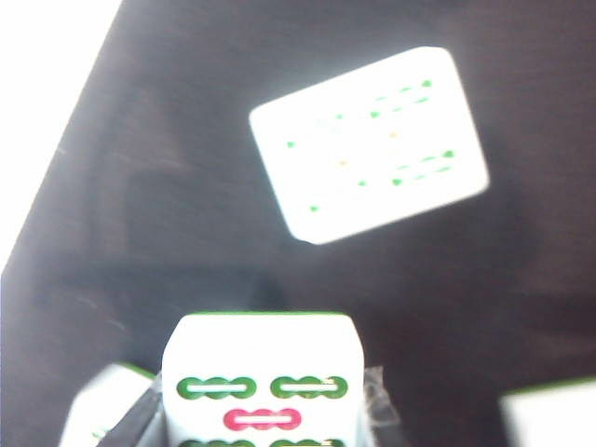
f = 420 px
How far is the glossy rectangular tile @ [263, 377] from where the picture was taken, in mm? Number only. 85
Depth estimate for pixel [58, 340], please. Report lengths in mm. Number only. 140
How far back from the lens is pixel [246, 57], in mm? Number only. 117
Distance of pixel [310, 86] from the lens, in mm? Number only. 116
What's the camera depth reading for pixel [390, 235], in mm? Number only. 120
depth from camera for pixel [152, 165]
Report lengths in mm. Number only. 126
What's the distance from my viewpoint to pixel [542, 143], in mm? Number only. 111
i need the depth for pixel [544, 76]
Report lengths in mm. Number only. 108
